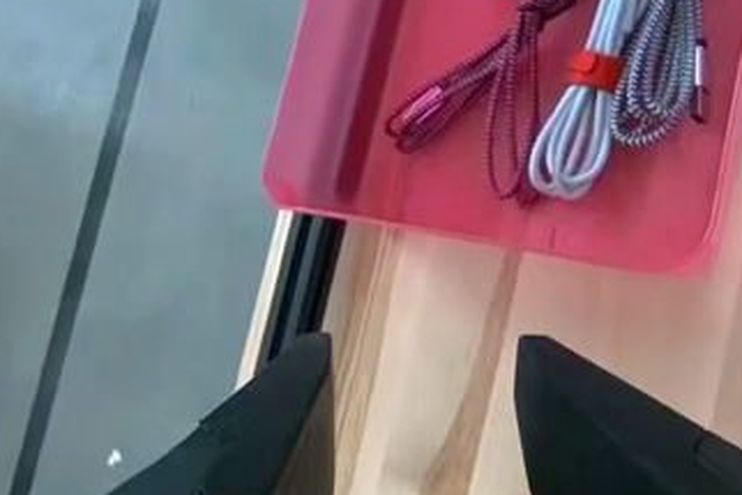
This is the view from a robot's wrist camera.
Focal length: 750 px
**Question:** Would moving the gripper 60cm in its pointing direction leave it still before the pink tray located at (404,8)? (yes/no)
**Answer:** No.

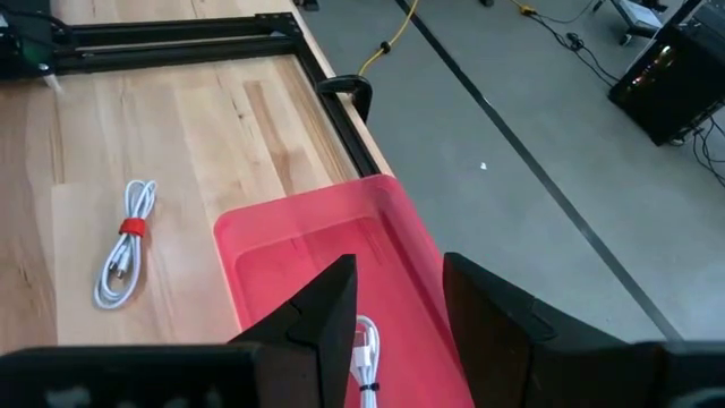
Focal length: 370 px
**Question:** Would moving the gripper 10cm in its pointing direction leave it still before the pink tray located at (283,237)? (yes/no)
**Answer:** Yes.

